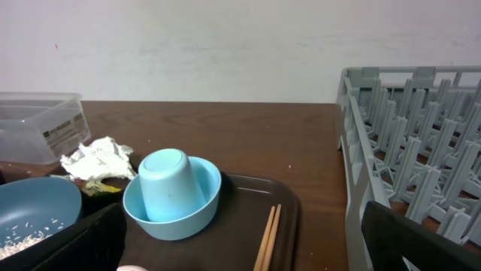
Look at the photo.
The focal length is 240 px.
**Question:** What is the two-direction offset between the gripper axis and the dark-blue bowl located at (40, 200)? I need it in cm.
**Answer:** Left by 28.4 cm, then down by 15.8 cm.

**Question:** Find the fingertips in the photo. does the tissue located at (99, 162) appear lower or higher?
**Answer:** Higher.

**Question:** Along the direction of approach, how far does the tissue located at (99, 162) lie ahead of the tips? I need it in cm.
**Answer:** Approx. 26.3 cm.

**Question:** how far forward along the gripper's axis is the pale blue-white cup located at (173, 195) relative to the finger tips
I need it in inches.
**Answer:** Approx. 5.6 in.

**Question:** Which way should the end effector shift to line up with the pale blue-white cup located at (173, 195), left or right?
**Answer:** Left.

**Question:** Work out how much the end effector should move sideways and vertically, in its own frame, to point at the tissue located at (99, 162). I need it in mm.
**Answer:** Left by 225 mm, then down by 132 mm.

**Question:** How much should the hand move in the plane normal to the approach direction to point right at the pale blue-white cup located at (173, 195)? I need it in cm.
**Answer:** Left by 7.2 cm, then down by 10.0 cm.

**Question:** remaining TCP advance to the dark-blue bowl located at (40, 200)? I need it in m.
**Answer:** Approx. 0.201 m.

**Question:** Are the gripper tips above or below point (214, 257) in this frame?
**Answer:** Above.

